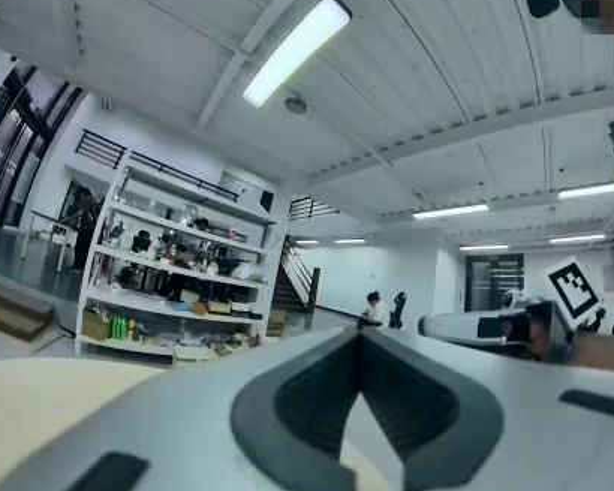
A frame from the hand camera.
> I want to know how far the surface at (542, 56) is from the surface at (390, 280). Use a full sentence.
Measured in 3D, the distance from the surface at (542, 56) to the surface at (390, 280) is 5.23 m.
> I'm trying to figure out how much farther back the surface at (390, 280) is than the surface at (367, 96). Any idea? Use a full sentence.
From the camera, the surface at (390, 280) is more distant than the surface at (367, 96) by 3.58 m.
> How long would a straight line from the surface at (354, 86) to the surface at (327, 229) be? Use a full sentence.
The estimated distance from the surface at (327, 229) to the surface at (354, 86) is 4.91 m.
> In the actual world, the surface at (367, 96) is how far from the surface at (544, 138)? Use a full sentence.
The direct distance between the surface at (367, 96) and the surface at (544, 138) works out to 2.00 m.
